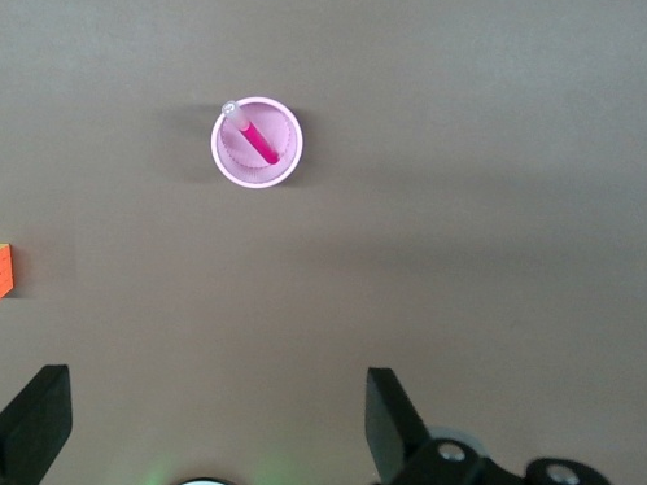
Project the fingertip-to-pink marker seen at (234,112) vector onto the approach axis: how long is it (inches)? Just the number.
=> 12.9
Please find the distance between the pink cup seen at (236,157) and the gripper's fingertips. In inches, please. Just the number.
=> 17.3
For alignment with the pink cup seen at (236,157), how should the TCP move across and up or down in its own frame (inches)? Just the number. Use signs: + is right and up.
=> -0.2, 3.3
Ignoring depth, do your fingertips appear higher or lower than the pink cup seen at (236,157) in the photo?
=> lower
